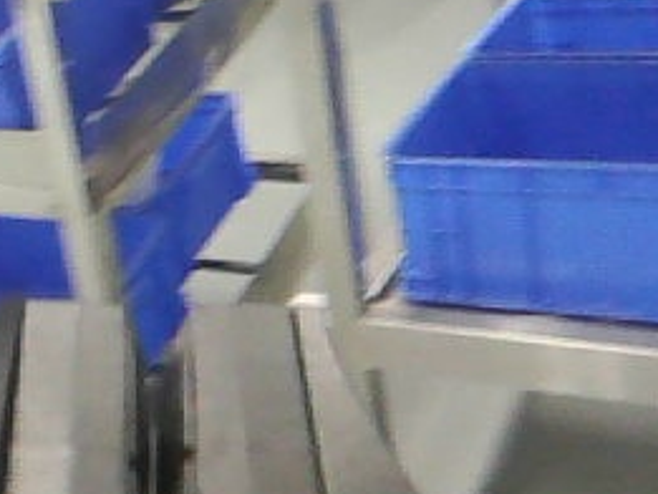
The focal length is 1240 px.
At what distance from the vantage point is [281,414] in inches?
3.94

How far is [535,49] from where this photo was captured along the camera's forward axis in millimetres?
1756

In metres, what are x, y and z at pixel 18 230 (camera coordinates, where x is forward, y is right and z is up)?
(1.772, -0.445, 0.020)

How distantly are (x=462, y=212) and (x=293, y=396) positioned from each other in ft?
3.897

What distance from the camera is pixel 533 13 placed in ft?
5.881

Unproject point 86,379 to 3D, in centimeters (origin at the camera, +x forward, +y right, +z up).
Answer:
(10.0, -1.9, -1.1)

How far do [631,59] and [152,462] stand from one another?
147.5cm

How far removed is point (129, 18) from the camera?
4.951 ft

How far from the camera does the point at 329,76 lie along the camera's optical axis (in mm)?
1183

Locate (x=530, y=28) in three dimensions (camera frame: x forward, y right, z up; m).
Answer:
(1.779, 0.276, 0.303)

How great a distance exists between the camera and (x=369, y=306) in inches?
51.98

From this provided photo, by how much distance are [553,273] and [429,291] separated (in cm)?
12.6

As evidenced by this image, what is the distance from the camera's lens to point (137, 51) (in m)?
1.517

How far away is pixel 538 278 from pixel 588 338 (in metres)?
0.077

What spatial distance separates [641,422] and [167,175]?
69.9 centimetres

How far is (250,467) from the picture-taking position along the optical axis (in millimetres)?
93

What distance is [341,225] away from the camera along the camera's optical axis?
4.071 feet
